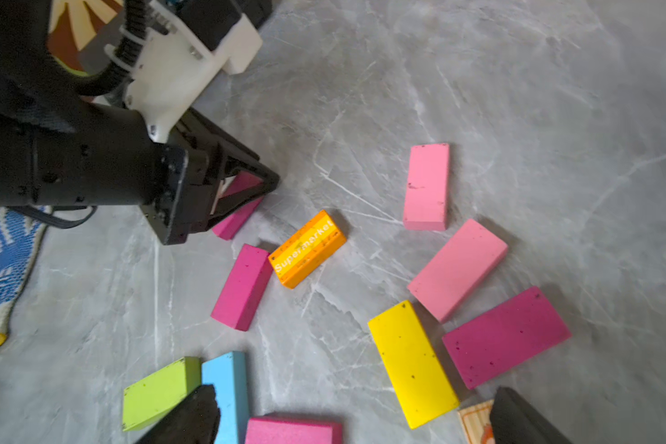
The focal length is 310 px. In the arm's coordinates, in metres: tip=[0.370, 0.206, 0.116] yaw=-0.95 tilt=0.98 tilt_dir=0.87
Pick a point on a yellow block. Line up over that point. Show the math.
Yellow block: pixel (412, 363)
Where the gripper would land: (409, 402)
Gap right in the image ≈ 0.003 m
Gap up in the image ≈ 0.018 m
Image right, in the arm's axes = (cos(yaw), sin(yaw)) = (cos(-0.95), sin(-0.95)) = (0.582, -0.813)
Image up, in the arm's axes = (-sin(yaw), cos(yaw)) = (0.813, 0.582)
Move = gap right × image right + gap up × image up = 0.003 × (0.582, -0.813) + 0.018 × (0.813, 0.582) = (0.016, 0.008) m
Goal = tip + move = (0.370, 0.206) + (0.016, 0.008) = (0.386, 0.214) m
Length of the move = √(0.016² + 0.008²) = 0.018 m
Lined up to begin with (within 0.02 m)? 0.018 < 0.02, so yes
